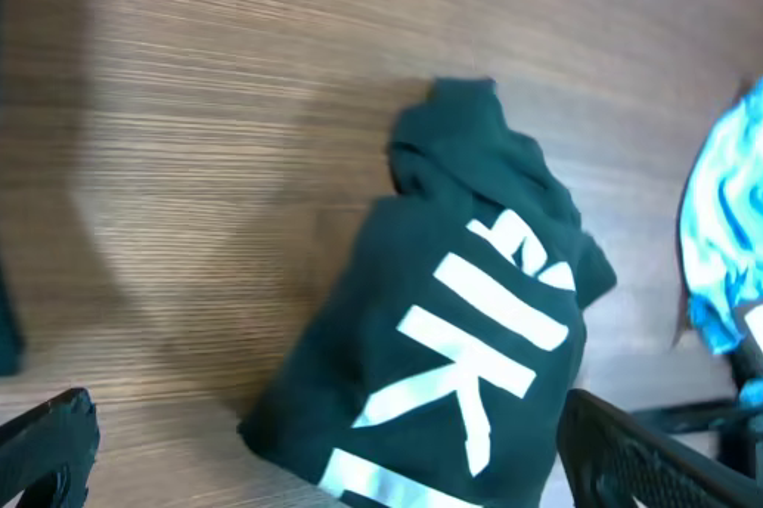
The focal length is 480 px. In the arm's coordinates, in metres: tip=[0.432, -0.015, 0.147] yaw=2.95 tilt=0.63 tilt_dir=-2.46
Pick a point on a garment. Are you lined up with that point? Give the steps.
Garment: at (405, 414)
Where the gripper would land if lowered vertically: (192, 312)
Gap right in the image ≈ 0.083 m
Gap up in the image ≈ -0.042 m
Image right, in the arm's axes = (cos(yaw), sin(yaw)) = (cos(2.95), sin(2.95)) = (-0.982, 0.190)
Image up, in the arm's axes = (-sin(yaw), cos(yaw)) = (-0.190, -0.982)
Move = gap right × image right + gap up × image up = 0.083 × (-0.982, 0.190) + (-0.042) × (-0.190, -0.982) = (-0.074, 0.057) m
New position = tip + move = (0.432, -0.015) + (-0.074, 0.057) = (0.358, 0.042) m
Distance to move = √((-0.074)² + 0.057²) = 0.093 m
Lined up (within 0.02 m)? 0.093 ≥ 0.02, so no
